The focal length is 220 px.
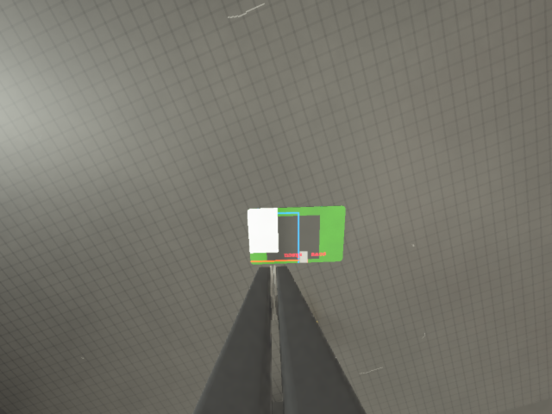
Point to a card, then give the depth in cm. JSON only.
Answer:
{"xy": [296, 235], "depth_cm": 19.4}

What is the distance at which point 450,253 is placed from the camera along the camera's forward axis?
204mm

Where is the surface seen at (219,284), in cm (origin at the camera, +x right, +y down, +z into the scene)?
(-5.4, 7.4, 20.7)

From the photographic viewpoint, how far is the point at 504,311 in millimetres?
223

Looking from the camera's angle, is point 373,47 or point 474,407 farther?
point 474,407

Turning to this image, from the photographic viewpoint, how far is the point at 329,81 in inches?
6.41

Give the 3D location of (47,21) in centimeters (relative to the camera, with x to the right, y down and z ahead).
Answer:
(-15.8, -12.8, 14.9)

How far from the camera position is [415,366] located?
240 mm

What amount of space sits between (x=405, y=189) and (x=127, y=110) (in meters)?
0.234

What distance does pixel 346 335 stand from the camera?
0.227m

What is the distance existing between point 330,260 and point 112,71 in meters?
0.232

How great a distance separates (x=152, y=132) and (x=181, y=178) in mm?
41

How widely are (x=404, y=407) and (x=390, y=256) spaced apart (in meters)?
0.205

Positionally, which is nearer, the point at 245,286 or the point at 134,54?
the point at 134,54

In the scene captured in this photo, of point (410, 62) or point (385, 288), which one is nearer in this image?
point (410, 62)

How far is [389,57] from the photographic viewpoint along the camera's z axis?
0.523 feet

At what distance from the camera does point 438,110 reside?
170mm

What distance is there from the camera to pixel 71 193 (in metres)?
0.181
